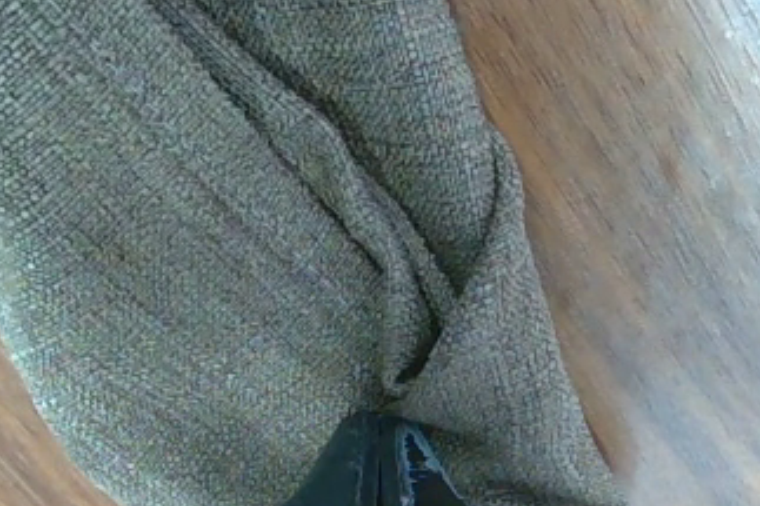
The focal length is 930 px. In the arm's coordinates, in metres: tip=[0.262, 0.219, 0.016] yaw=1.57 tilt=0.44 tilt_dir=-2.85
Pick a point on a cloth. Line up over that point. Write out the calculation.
Cloth: pixel (180, 116)
Going straight down, the gripper lands at: (389, 406)
Gap right in the picture ≈ -0.026 m
Gap up in the picture ≈ 0.052 m
Picture right, in the arm's axes = (cos(yaw), sin(yaw)) = (cos(1.57), sin(1.57)) = (0.001, 1.000)
Picture up, in the arm's axes = (-sin(yaw), cos(yaw)) = (-1.000, 0.001)
Move = gap right × picture right + gap up × picture up = -0.026 × (0.001, 1.000) + 0.052 × (-1.000, 0.001) = (-0.052, -0.026) m
Goal = tip + move = (0.262, 0.219) + (-0.052, -0.026) = (0.210, 0.193) m
Distance to move = √((-0.052)² + (-0.026)²) = 0.058 m
Lined up before moving (within 0.02 m)? 0.058 ≥ 0.02, so no
